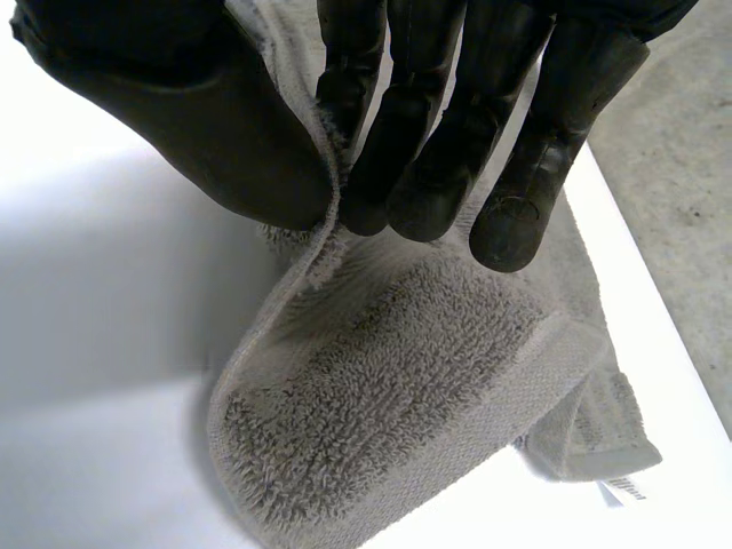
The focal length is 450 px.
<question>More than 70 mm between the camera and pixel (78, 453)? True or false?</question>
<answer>True</answer>
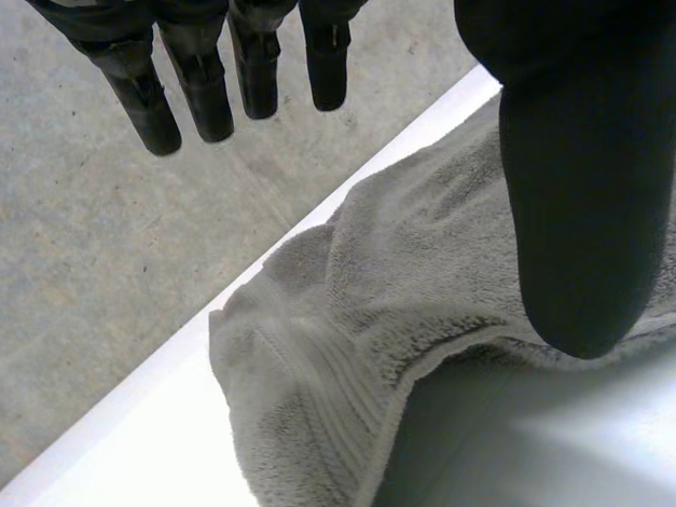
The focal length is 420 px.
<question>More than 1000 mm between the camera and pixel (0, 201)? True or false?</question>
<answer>False</answer>
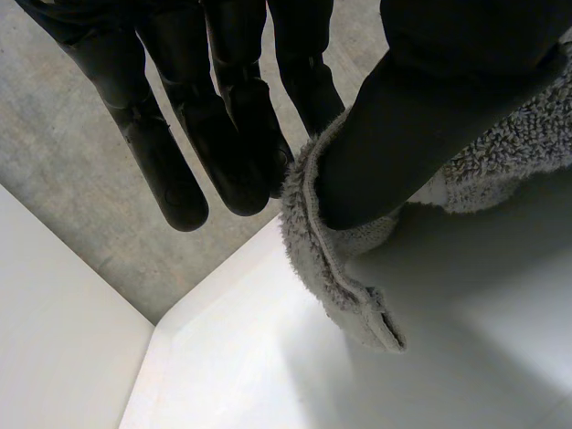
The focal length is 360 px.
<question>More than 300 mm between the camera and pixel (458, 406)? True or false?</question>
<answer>False</answer>
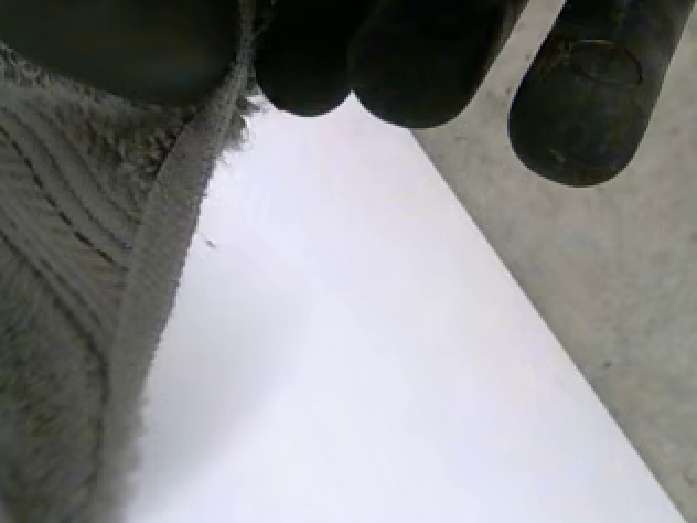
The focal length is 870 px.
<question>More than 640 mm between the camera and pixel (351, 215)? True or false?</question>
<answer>False</answer>
